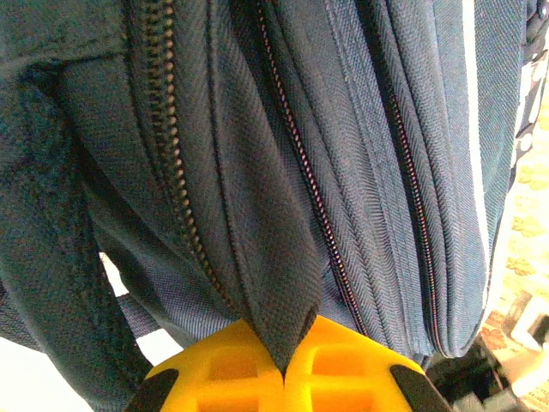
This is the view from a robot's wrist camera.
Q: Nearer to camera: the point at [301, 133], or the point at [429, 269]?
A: the point at [301, 133]
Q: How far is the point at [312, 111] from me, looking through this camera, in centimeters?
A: roughly 7.9 cm
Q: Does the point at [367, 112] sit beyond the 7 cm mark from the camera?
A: yes
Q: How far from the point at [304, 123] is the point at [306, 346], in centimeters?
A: roughly 5.1 cm
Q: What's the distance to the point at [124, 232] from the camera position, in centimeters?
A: roughly 8.4 cm
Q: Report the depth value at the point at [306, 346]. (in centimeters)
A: roughly 7.2 cm
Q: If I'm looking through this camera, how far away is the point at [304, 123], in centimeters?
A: roughly 8.0 cm
